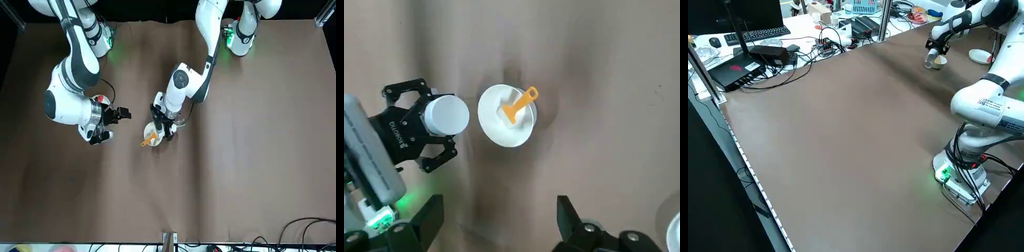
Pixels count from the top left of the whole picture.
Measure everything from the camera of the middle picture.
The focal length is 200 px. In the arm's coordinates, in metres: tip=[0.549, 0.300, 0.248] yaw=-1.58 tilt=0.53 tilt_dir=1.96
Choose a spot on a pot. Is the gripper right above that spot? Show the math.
Pot: pixel (447, 115)
Going straight down, the gripper lands at: (574, 119)
Error right in the picture ≈ -0.129 m
Error up in the picture ≈ 0.032 m
Picture right, in the arm's axes = (cos(yaw), sin(yaw)) = (cos(-1.58), sin(-1.58)) = (-0.009, -1.000)
Picture up, in the arm's axes = (-sin(yaw), cos(yaw)) = (1.000, -0.009)
Move = error right × picture right + error up × picture up = -0.129 × (-0.009, -1.000) + 0.032 × (1.000, -0.009) = (0.033, 0.129) m
Target = tip + move = (0.549, 0.300) + (0.033, 0.129) = (0.582, 0.429) m
Distance to move = √(0.033² + 0.129²) = 0.133 m
Lined up (within 0.02 m)? 0.133 ≥ 0.02, so no
